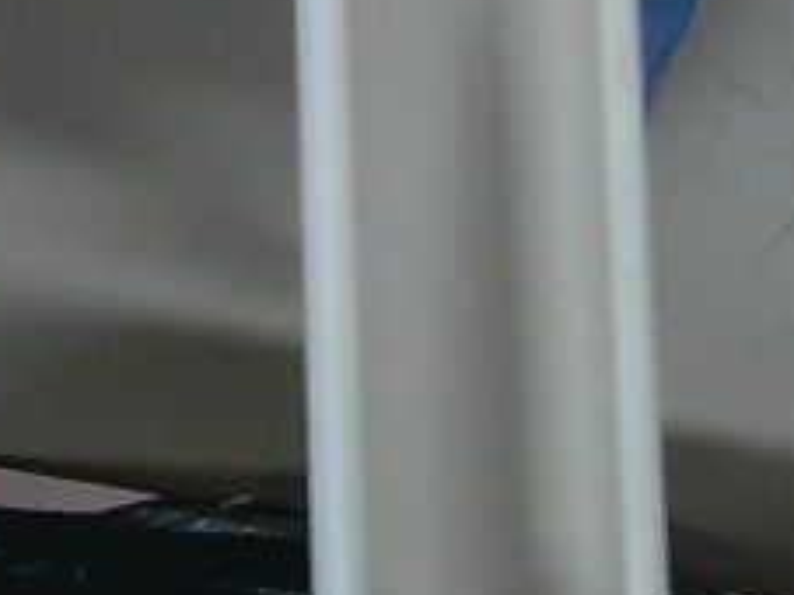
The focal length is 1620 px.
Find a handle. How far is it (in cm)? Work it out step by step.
Position in the image: (487, 432)
Edges: (312, 383), (647, 366)
Apparent size = √((647 - 312)² + (383 - 366)²) = 335 px
Actual size ≈ 3.0 cm
Distance from the camera = focal length × actual size / apparent size = 1620 × 3.0 / 335 = 14.5 cm
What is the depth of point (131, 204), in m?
0.261
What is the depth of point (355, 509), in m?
0.142
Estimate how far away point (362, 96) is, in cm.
14.5
